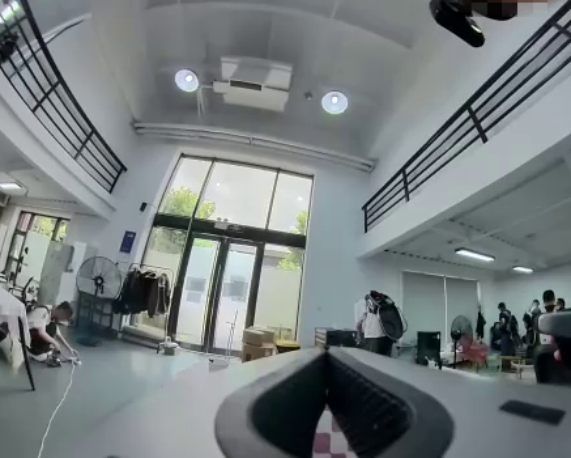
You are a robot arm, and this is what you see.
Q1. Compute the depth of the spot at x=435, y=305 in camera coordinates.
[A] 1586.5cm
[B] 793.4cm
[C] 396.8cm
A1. [C]

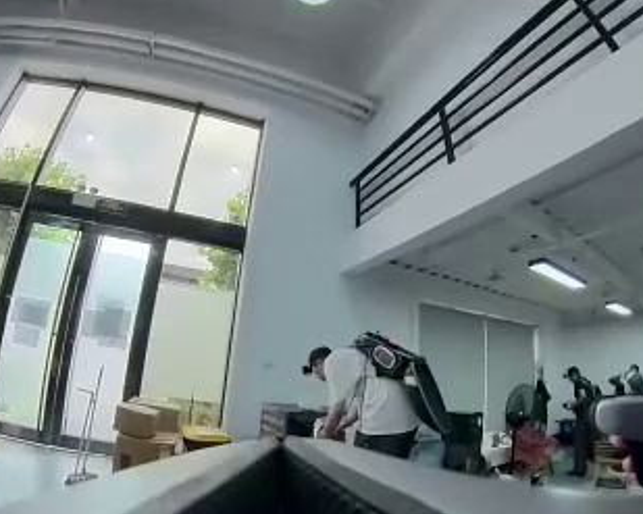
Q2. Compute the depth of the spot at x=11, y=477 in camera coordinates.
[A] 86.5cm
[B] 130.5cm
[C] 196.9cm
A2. [B]

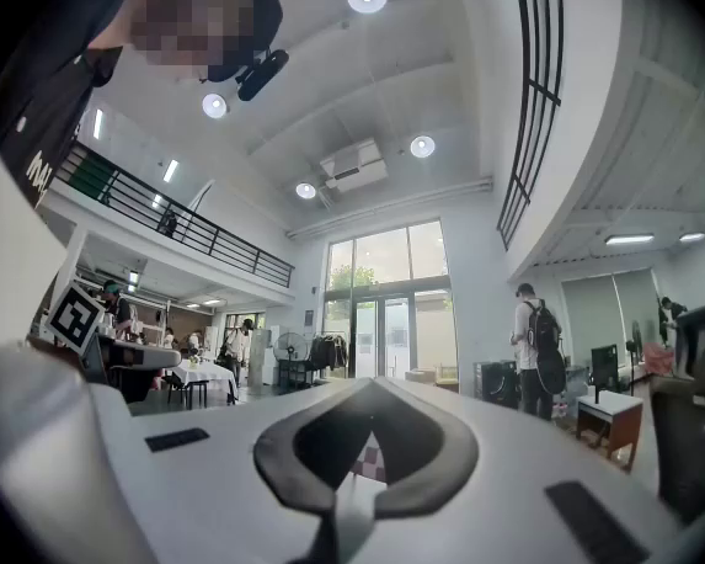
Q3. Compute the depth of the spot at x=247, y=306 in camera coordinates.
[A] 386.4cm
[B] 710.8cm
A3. [B]

